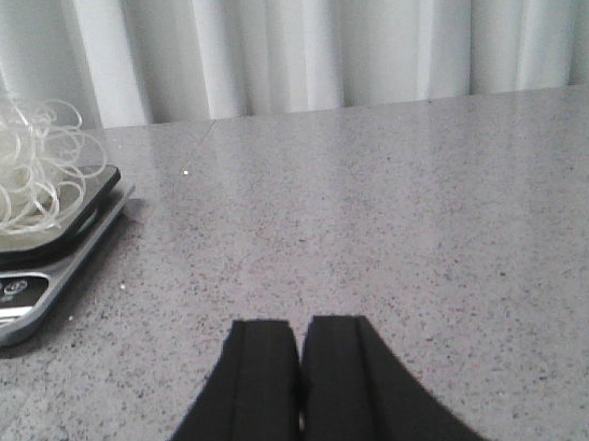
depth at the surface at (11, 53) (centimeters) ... 67
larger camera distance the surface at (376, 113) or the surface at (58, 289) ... surface at (376, 113)
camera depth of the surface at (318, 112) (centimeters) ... 68
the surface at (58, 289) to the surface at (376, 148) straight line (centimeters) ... 33
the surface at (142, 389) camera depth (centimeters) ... 25
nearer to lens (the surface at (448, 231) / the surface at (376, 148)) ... surface at (448, 231)
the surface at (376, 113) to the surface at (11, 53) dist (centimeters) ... 47
